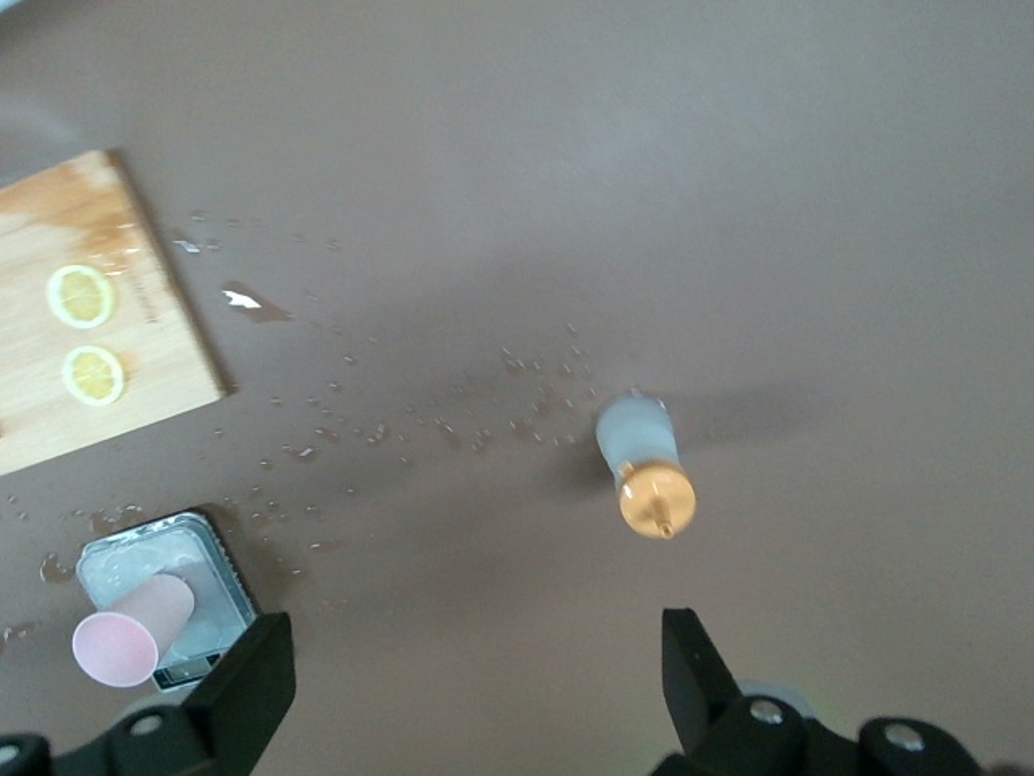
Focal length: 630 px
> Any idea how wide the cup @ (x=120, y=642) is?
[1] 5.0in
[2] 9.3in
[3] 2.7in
3
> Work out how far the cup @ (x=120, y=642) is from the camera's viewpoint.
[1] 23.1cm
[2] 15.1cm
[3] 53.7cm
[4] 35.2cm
3
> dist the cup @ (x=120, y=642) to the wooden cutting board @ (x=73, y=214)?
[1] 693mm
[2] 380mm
2
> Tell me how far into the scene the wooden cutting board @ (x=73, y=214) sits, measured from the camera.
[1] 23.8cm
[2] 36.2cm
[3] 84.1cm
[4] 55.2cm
4
